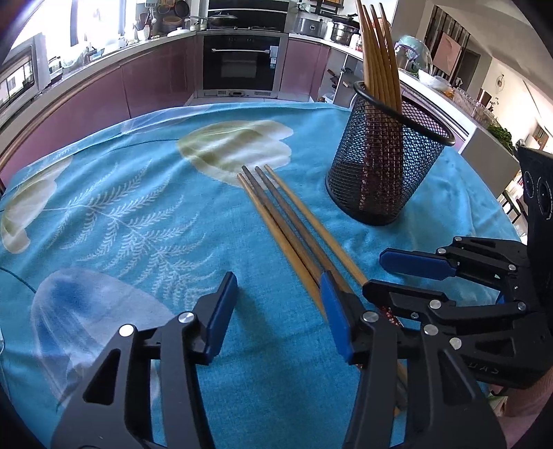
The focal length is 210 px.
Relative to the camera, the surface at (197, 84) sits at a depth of 1796 mm.
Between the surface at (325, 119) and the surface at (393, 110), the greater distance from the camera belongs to the surface at (325, 119).
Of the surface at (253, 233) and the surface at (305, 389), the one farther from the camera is the surface at (253, 233).
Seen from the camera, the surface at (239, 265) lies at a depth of 136 mm.
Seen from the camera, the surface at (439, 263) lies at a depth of 115 mm.
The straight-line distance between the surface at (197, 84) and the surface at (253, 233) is 2368 mm.
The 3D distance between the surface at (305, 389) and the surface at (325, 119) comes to 308 mm.
